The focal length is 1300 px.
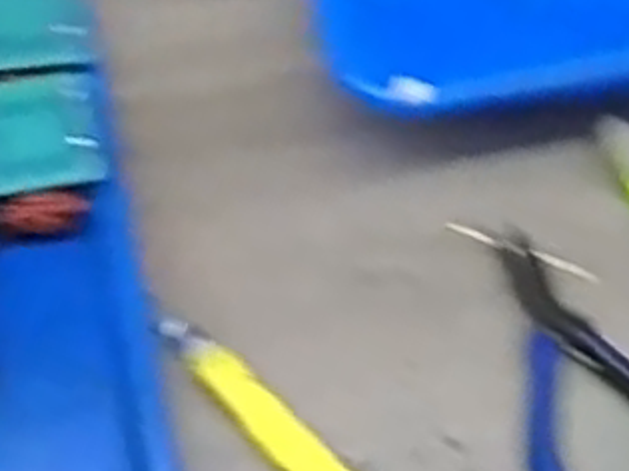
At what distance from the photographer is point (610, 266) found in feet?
1.645

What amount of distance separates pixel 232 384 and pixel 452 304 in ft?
0.304

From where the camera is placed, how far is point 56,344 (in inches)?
18.86

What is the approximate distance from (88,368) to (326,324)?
0.093 m

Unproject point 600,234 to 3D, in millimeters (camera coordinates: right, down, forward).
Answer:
(112, 0, 508)

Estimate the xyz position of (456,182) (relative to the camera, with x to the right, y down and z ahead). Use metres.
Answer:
(0.057, -0.021, 0.525)

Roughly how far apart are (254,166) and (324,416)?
0.348 feet

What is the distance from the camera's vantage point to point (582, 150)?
0.522 metres

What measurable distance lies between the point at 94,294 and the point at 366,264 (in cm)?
10.7

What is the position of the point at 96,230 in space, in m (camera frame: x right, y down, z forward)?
(-0.081, -0.002, 0.482)

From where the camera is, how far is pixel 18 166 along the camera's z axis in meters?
0.468

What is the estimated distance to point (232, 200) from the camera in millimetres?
518

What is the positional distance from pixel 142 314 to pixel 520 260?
14.8 cm

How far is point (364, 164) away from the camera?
0.529m

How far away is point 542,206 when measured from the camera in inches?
20.27

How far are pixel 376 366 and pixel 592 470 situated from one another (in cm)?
8.9

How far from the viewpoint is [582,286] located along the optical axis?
1.644ft

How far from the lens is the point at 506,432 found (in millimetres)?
483
